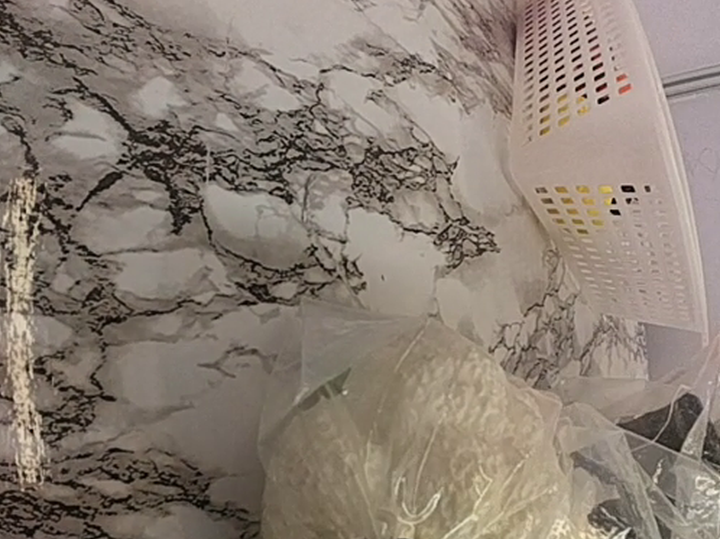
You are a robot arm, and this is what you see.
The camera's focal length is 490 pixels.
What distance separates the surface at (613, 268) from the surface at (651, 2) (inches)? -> It comes to 17.3 in.
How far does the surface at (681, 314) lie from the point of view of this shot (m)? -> The depth is 0.304 m.
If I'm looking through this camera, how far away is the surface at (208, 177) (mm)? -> Looks like 132 mm.
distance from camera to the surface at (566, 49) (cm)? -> I'd estimate 28.4 cm.
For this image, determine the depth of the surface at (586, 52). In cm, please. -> 26.2 cm.
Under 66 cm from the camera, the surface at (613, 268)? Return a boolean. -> true
